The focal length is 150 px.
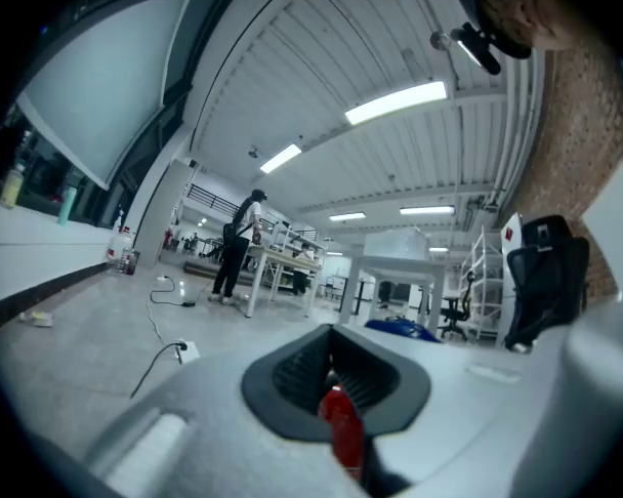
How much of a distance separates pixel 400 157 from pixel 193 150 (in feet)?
14.33

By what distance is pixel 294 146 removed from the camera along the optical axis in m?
2.13

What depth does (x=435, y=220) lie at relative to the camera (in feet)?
11.39

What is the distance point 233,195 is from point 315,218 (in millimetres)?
3033

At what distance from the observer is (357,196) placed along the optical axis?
3583mm

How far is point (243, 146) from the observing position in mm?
2706

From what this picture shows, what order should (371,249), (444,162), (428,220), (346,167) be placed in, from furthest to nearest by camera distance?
(428,220), (346,167), (444,162), (371,249)

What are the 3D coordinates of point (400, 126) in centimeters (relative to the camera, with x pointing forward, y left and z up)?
(160.1, -119.0, 170.8)

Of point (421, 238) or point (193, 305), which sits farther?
point (193, 305)

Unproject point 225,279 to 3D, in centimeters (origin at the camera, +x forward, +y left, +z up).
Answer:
(169.5, 100.5, -35.2)

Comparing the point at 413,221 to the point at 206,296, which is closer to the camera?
the point at 206,296

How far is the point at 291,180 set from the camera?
3628 mm

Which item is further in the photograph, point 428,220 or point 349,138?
point 428,220

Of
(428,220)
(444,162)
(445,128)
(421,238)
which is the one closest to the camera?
(421,238)

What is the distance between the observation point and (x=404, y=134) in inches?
66.83

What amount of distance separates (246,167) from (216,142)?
900 millimetres

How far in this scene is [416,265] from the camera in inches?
28.04

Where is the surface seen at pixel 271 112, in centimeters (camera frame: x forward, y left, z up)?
(189.7, 65.9, 209.2)

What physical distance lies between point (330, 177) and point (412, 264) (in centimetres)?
297.3

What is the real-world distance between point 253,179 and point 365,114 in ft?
10.96

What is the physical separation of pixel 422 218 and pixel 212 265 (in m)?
5.33

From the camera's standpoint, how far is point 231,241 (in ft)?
5.38

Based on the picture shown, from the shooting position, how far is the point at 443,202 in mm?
2693
